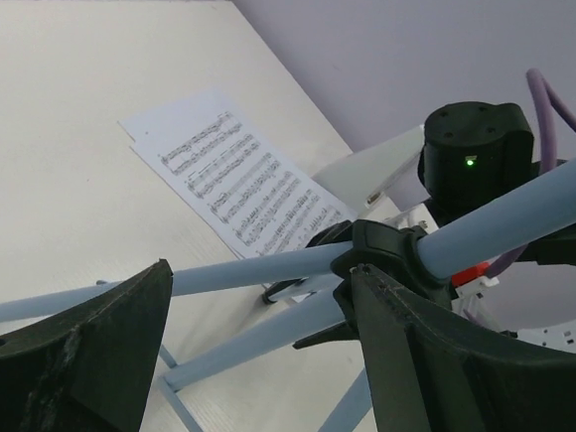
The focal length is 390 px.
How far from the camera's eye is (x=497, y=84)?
0.67 m

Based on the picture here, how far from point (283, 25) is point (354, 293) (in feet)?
2.54

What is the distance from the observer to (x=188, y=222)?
0.46 meters

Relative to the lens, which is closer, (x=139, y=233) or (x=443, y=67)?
(x=139, y=233)

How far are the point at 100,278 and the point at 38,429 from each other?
332 millimetres

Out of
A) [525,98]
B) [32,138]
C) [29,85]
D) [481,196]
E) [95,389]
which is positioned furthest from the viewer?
[525,98]

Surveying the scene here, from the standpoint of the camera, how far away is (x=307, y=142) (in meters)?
0.72

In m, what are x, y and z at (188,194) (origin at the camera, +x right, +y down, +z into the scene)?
(-0.125, -0.027, 0.485)

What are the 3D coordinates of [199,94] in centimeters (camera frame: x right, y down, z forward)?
(-13.6, -18.5, 59.4)

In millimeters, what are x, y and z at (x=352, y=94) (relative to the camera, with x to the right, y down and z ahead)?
(129, -245, 795)

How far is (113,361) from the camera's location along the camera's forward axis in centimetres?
9.5

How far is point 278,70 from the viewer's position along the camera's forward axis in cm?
78.9

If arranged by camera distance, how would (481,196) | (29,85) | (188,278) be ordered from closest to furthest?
1. (188,278)
2. (481,196)
3. (29,85)

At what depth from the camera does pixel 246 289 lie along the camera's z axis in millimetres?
471

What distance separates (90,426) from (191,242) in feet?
1.24

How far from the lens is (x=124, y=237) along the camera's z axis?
0.40m

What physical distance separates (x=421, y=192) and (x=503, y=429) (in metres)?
0.79

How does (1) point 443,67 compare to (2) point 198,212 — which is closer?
(2) point 198,212

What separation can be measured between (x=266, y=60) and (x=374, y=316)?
0.74m

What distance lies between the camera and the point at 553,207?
0.14 meters

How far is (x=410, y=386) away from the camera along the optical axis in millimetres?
87

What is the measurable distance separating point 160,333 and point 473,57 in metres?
0.72
